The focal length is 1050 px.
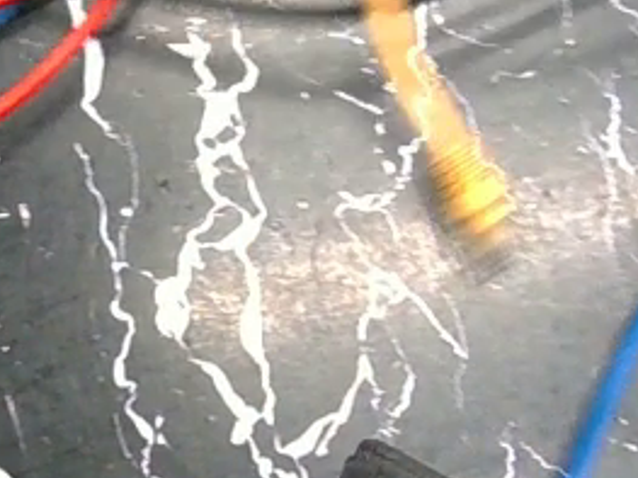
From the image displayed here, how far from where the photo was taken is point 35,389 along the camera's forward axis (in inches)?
14.07

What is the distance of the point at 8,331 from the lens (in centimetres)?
36.1

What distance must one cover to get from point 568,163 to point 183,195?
0.13 meters

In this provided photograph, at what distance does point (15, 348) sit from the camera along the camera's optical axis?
360 mm

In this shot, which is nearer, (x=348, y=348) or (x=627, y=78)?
(x=348, y=348)

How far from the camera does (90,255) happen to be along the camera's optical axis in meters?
0.37

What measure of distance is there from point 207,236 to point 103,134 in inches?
2.11

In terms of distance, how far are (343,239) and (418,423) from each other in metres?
0.07

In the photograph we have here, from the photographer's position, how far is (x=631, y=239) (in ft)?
1.26

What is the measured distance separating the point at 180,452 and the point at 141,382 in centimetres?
2.8

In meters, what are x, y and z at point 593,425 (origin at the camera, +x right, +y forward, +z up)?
(0.086, 0.371, -0.062)

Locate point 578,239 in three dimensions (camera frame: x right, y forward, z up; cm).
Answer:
(8.2, 38.4, -0.1)

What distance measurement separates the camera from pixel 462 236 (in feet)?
1.25

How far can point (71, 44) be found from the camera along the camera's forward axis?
38.6 cm

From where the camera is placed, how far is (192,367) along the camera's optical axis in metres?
0.36

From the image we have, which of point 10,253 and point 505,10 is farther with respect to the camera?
point 505,10

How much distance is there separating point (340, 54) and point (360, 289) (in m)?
0.09

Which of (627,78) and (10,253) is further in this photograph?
(627,78)

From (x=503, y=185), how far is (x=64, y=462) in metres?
0.18

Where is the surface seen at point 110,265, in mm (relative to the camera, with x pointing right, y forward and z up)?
(-74, 369, -9)

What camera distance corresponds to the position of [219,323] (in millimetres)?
368
